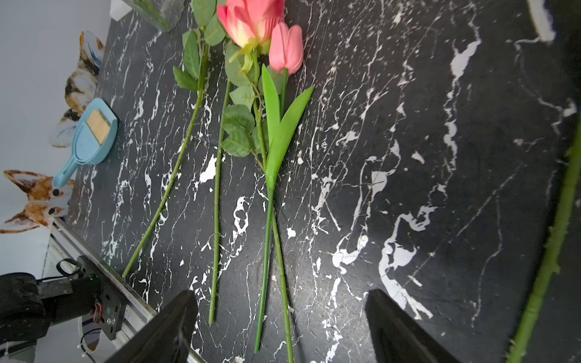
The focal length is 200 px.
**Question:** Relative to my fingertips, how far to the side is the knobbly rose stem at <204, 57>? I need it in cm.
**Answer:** 11.8cm to the left, approximately.

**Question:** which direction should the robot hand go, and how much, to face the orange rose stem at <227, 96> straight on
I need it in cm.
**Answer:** 7.9cm to the left and 6.3cm up in the gripper's frame.

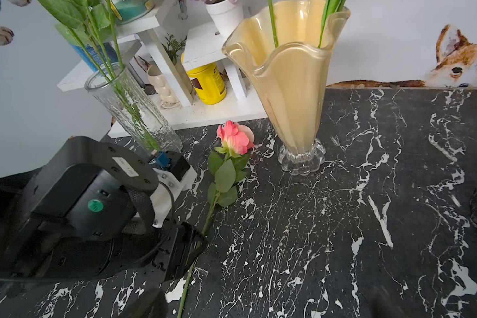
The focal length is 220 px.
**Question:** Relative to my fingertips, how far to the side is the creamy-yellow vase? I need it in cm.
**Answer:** 1.6cm to the right, approximately.

